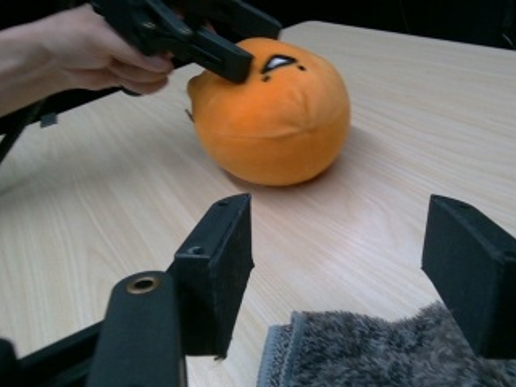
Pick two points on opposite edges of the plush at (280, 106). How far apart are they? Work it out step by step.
Physical span ≈ 11.5 cm
Endpoints: (213, 158), (332, 67)
Span in pixels = sqrt((332 - 213)^2 + (158 - 67)^2) = 150 px
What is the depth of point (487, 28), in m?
1.513
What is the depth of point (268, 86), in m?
0.242
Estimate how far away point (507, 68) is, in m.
0.420
